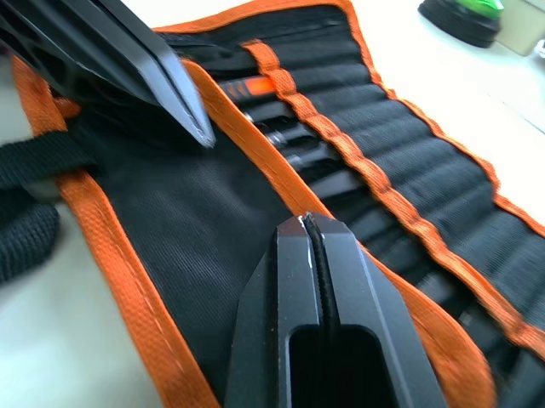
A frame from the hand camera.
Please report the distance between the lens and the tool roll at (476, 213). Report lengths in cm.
I'd estimate 13.2 cm.

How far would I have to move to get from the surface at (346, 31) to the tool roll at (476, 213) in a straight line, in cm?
Roughly 11.7 cm in a straight line.

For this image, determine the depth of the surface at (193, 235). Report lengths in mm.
Close to 99 mm.

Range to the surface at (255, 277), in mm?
The surface at (255, 277) sits about 76 mm away.

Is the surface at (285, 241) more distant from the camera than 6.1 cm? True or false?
True.

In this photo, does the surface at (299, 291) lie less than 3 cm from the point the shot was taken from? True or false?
False.

